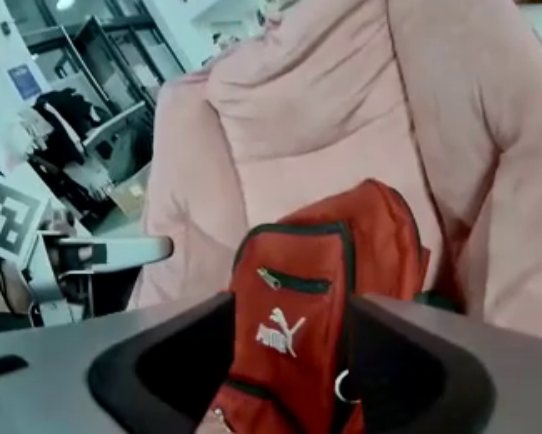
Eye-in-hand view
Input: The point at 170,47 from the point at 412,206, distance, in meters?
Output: 6.157 meters
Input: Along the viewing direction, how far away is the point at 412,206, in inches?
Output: 12.5 inches
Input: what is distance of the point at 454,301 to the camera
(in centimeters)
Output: 26.1 centimeters
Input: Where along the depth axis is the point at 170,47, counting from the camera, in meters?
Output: 4.621 meters
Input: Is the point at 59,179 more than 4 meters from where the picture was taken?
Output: nope
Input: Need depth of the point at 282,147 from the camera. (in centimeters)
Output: 42.7 centimeters
